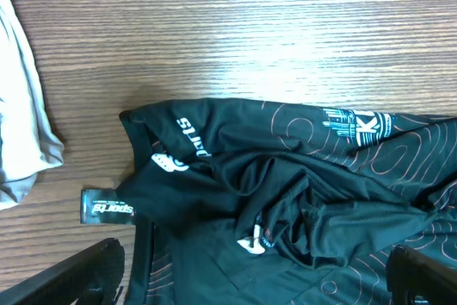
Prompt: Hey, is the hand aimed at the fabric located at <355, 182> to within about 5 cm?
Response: nope

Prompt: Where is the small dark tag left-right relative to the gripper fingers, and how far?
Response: The side offset from the fingertips to the small dark tag works out to 12.9 cm left.

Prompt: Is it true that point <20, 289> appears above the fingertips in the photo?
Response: Nope.

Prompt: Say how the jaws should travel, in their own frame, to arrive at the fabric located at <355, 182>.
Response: Using the gripper's own axes, the move from the fingertips to the fabric located at <355, 182> is 8.7 cm right, 5.8 cm down and 14.2 cm forward.

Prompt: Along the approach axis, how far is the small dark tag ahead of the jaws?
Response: The approach-axis offset between the TCP and the small dark tag is 12.1 cm.

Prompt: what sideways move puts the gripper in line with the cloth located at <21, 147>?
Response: The left/right displacement of the cloth located at <21, 147> relative to the tool tip is 16.1 cm left.

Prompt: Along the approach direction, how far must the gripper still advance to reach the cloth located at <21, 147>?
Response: The fingertips would draw even with the cloth located at <21, 147> after a forward move of 10.1 cm.

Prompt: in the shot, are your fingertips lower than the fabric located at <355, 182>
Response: Yep.

